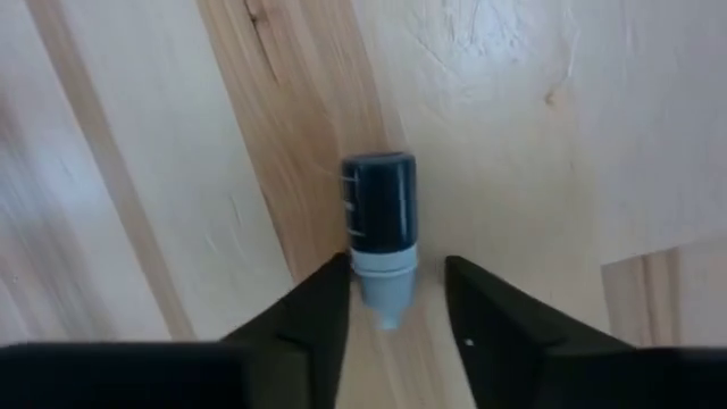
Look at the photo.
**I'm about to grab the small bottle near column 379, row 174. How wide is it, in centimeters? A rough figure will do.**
about 2cm

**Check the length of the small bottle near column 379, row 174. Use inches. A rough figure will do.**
about 2in

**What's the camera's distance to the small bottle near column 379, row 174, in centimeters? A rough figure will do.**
about 9cm

